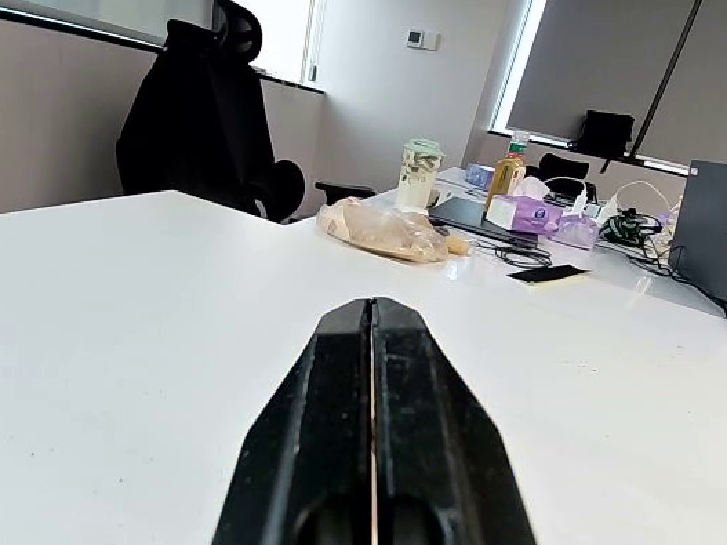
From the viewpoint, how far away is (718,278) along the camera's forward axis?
767 millimetres

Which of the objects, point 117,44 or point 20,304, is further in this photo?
point 117,44

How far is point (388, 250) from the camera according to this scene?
1.980 ft

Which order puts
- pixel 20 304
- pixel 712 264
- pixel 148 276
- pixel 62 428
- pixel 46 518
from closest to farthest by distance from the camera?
1. pixel 46 518
2. pixel 62 428
3. pixel 20 304
4. pixel 148 276
5. pixel 712 264

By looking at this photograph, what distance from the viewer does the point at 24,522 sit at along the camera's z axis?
17.3 centimetres

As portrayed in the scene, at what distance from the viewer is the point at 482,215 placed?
98.5 centimetres

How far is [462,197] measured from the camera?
117.5 centimetres

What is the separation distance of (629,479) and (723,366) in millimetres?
335

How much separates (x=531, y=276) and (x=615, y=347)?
0.662 feet

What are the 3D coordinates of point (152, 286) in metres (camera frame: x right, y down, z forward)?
(-0.194, 0.013, 0.384)

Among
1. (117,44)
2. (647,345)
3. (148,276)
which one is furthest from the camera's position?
(117,44)

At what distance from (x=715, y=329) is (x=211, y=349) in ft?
2.346

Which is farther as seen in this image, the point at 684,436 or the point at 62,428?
the point at 684,436

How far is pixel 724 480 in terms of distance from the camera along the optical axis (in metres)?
0.300

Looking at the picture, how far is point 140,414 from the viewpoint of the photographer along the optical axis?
0.241 m

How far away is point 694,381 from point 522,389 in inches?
9.30

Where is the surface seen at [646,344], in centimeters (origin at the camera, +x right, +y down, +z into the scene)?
(34.6, 8.8, 51.4)

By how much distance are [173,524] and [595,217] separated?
124.4cm

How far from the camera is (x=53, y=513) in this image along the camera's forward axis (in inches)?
7.05

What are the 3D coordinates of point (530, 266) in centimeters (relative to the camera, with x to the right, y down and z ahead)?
(28.6, -0.9, 72.1)

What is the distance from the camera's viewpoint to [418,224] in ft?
2.205

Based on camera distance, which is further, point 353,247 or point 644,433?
point 353,247
